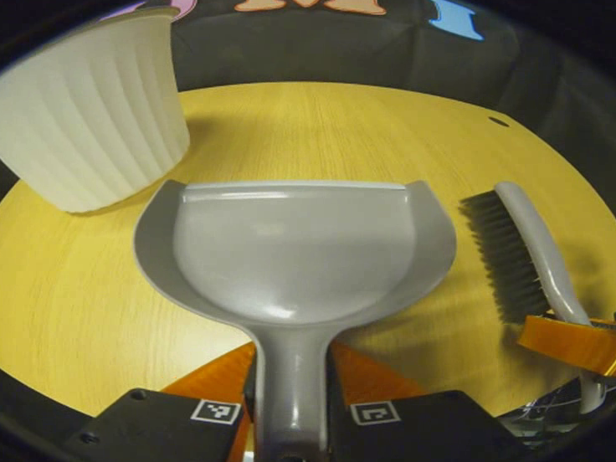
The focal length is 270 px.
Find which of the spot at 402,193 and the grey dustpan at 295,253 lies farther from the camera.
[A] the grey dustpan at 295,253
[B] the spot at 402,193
B
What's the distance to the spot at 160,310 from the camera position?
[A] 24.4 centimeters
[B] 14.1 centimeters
B
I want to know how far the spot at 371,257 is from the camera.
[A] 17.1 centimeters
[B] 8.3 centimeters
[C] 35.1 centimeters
A
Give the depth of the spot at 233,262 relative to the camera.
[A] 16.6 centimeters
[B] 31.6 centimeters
A
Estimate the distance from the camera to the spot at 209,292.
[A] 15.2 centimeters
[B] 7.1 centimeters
A
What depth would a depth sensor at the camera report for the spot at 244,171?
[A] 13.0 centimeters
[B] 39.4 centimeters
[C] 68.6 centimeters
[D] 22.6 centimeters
D
